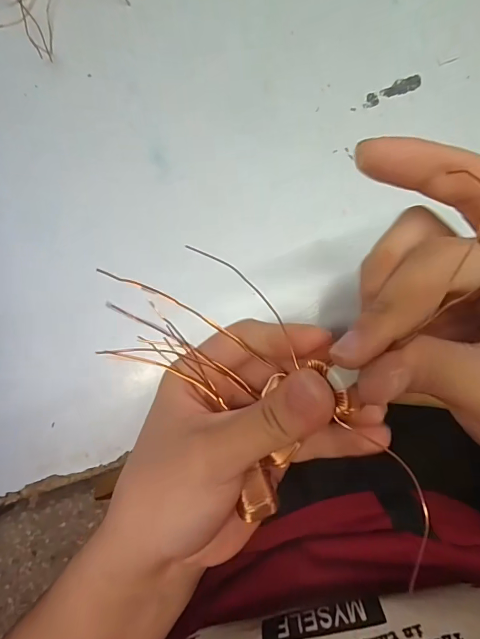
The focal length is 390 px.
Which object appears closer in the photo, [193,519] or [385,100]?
[193,519]

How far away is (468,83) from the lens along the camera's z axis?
0.712 ft

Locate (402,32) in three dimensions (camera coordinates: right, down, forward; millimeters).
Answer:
(92, -162, 222)

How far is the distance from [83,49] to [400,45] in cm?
18.6

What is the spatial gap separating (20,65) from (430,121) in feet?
0.81

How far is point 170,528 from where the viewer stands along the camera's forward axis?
0.466ft

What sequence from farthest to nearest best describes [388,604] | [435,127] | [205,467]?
[435,127]
[388,604]
[205,467]

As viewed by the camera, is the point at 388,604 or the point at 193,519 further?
the point at 388,604

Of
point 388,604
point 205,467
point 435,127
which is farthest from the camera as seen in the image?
point 435,127

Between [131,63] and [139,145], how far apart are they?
51 millimetres

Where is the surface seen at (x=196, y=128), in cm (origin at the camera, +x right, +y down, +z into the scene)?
(-2.6, -11.2, 22.9)

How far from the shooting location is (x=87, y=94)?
0.773 feet

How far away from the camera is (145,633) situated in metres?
0.17

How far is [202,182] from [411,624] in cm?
24.1

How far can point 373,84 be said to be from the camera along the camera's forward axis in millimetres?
221

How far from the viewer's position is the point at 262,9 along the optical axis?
9.06 inches

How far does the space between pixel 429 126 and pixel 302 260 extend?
0.10m

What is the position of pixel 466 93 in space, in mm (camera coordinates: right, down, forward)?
(125, -125, 217)

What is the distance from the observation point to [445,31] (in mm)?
220

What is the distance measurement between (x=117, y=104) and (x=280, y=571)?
0.960ft

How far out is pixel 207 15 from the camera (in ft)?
0.77

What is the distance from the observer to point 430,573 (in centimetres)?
20.8
